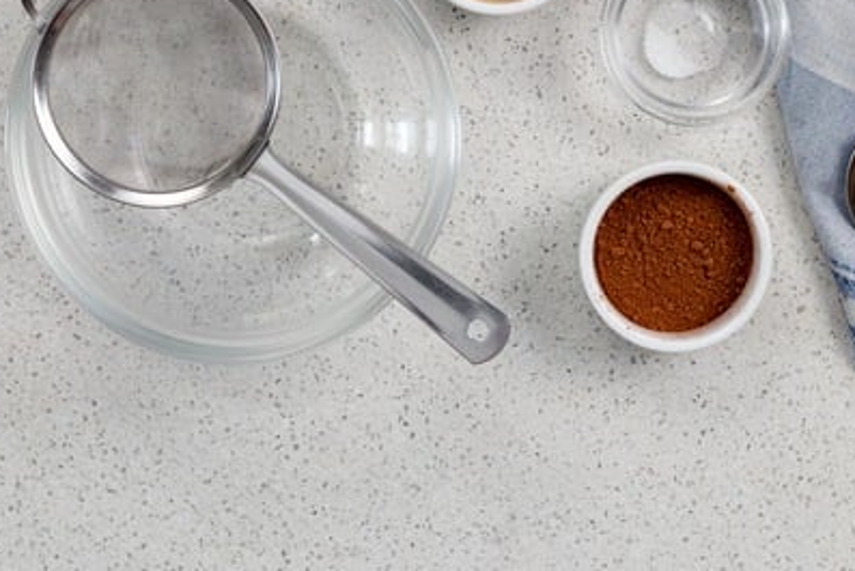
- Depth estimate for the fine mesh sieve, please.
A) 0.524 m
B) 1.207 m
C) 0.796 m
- C
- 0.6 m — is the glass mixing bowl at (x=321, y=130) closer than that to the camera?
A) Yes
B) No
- B
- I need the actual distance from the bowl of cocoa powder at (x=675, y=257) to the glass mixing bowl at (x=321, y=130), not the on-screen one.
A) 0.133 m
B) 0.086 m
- A
